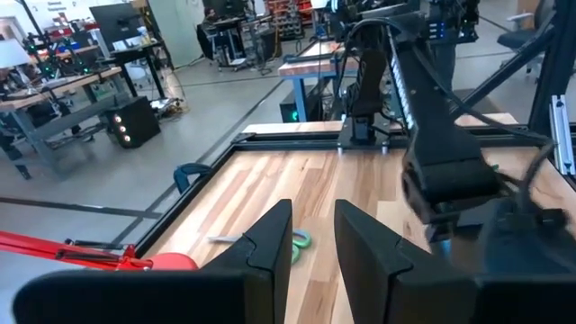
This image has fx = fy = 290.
The distance between the lens and the green-handled scissors at x=301, y=235 is 20.2 inches.
